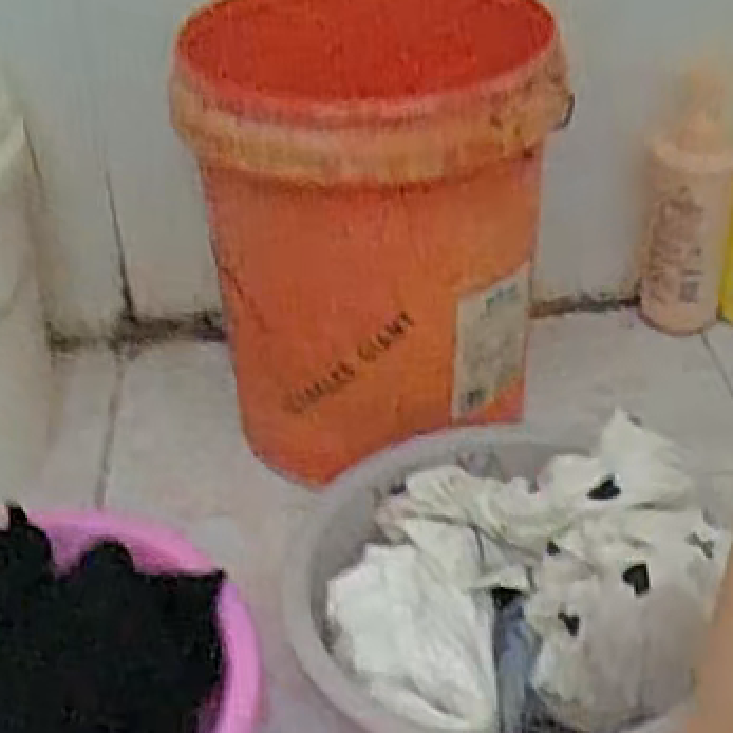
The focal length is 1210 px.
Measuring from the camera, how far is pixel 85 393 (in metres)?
1.091

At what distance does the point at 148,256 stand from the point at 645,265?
49.3cm

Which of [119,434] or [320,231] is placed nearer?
[320,231]

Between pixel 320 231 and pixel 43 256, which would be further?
pixel 43 256

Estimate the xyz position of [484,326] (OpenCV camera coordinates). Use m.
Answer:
(0.095, -0.032, 0.969)

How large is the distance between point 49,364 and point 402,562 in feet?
1.279

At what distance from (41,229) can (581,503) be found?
0.575 meters

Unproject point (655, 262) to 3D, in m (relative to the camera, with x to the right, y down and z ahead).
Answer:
(0.290, -0.104, 1.214)

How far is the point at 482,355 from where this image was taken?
3.281 feet

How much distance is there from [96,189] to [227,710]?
499 mm

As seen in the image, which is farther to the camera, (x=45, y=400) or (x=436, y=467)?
(x=45, y=400)

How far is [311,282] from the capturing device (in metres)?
0.952

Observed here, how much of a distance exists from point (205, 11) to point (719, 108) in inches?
24.68

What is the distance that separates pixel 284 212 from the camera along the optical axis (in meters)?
0.873

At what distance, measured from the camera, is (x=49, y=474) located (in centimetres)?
106.6

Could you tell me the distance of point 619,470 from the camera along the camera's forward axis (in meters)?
0.824

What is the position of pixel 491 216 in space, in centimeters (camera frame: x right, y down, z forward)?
(10.5, -12.6, 102.0)

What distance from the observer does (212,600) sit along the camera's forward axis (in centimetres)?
79.7

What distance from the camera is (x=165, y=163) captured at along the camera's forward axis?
3.337 ft

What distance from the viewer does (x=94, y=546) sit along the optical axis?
0.819m

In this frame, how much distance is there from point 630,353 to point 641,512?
54.9 centimetres

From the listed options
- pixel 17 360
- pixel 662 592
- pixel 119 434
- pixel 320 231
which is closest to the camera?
pixel 662 592

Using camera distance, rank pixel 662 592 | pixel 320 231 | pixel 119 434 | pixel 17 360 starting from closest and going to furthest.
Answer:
pixel 662 592 → pixel 320 231 → pixel 17 360 → pixel 119 434
